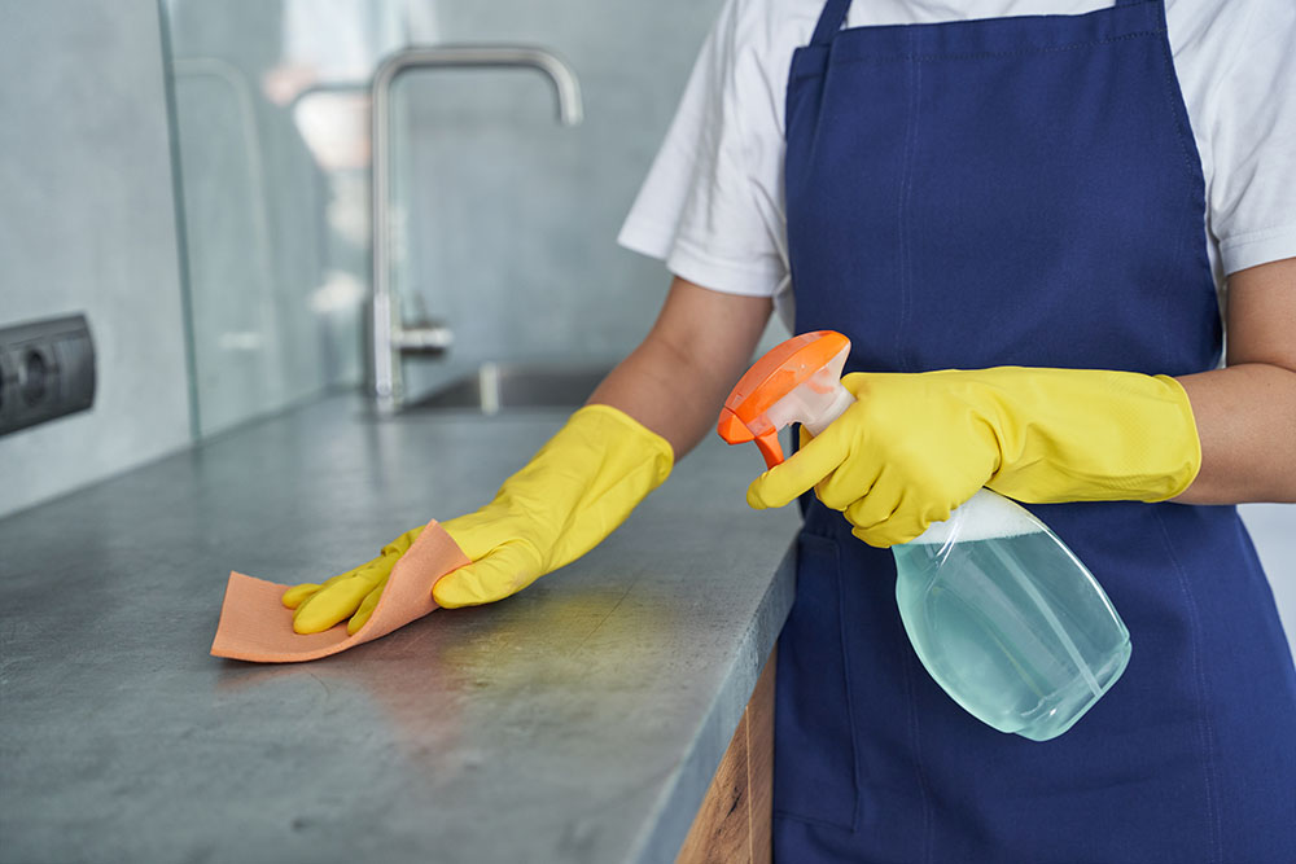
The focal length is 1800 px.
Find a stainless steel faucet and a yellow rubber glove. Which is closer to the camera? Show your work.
Stainless steel faucet: at (382, 294), depth ≈ 206.4 cm
Yellow rubber glove: at (988, 444), depth ≈ 101.3 cm
Comparison: 101.3 < 206.4
Closer: yellow rubber glove
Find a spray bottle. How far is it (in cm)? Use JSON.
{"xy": [963, 571], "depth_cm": 107.0}
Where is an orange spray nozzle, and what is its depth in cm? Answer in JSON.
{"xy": [784, 390], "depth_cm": 98.1}
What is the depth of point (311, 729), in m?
0.912
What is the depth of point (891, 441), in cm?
99.8
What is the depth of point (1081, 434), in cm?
102.3
